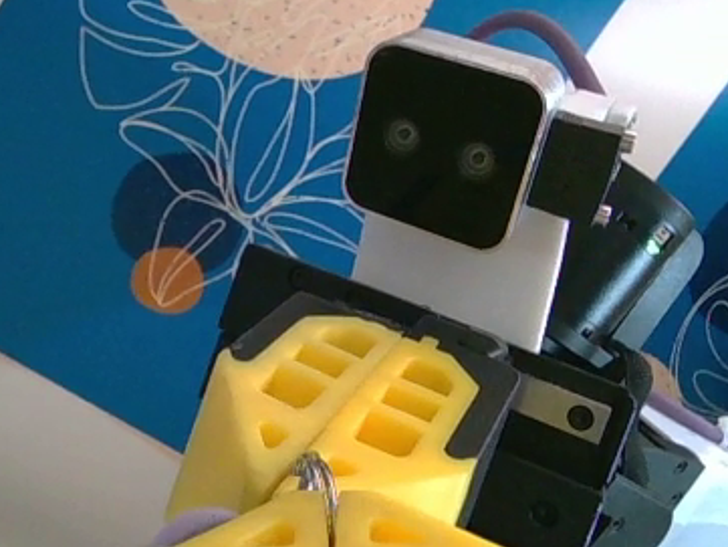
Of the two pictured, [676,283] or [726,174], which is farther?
[726,174]

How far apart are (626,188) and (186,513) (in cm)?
17.5

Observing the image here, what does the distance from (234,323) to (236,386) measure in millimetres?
63

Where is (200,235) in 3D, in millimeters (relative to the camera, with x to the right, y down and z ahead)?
(-140, -33, 671)

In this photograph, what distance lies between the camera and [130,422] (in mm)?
708

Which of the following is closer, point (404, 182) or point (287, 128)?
point (404, 182)

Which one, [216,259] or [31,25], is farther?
[216,259]

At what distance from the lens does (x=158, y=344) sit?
692mm

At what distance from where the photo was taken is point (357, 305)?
0.19 m

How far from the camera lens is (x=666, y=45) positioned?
0.69 metres

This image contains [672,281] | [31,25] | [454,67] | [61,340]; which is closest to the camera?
[454,67]

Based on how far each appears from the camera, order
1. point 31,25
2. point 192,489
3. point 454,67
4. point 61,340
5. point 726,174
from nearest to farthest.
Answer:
1. point 192,489
2. point 454,67
3. point 31,25
4. point 61,340
5. point 726,174

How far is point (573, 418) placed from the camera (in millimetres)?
190

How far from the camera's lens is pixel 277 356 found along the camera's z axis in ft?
0.49

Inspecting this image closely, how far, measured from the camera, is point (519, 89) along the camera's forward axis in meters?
0.17

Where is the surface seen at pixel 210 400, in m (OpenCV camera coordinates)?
(-0.028, 0.023, 0.142)

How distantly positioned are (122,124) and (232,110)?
9.1 cm

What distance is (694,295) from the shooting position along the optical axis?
0.76 metres

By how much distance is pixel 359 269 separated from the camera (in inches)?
8.00

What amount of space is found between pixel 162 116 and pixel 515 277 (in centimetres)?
50.7

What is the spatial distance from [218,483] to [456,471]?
3.9 centimetres

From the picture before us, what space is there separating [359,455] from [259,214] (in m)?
0.56

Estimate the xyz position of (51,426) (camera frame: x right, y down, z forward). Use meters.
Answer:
(-0.279, 0.136, 0.697)
